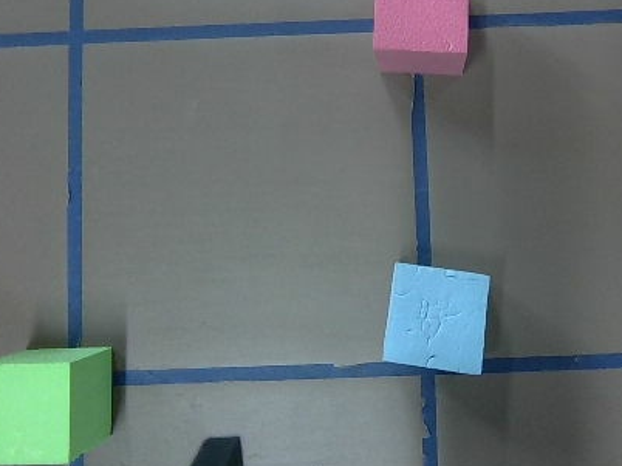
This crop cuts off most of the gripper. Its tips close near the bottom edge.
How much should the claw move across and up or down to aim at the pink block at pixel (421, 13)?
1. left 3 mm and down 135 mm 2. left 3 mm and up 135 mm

2. left 3 mm and up 135 mm

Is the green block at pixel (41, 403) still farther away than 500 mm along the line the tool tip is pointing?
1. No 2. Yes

1. No

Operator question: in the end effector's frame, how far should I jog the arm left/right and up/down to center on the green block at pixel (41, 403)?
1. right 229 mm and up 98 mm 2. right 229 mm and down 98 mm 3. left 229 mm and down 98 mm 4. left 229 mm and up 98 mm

3. left 229 mm and down 98 mm

